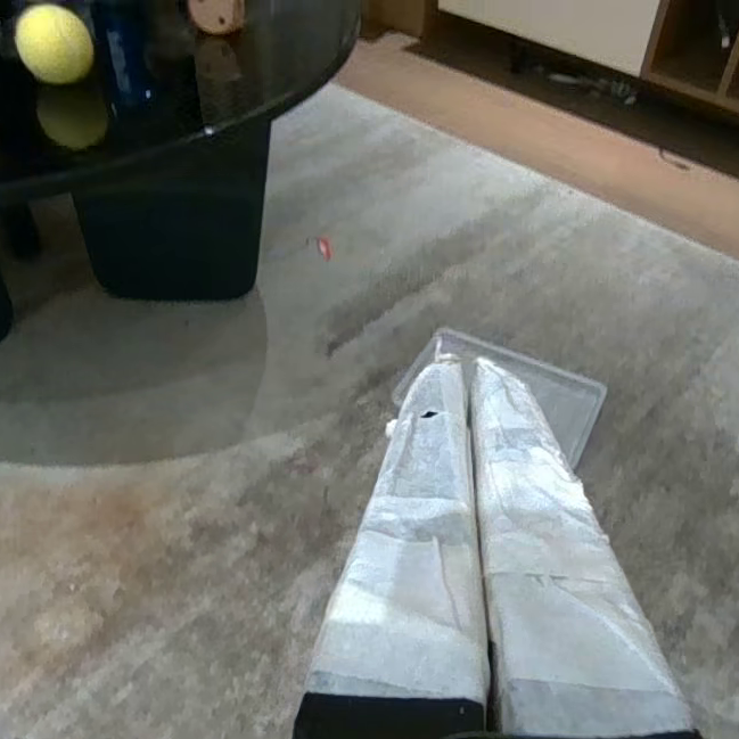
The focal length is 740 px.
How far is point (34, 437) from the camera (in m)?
0.972
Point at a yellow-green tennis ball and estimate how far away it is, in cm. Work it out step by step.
Position in the image: (52, 35)
Endpoints: (15, 43), (92, 43)
Size in pixels = 92 - 15 = 77 px
True size ~ 6.7 cm
Distance from the camera = focal length * true size / size in pixels = 740 * 6.7 / 77 = 64.4 cm
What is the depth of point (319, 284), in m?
1.241
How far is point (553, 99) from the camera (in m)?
1.831
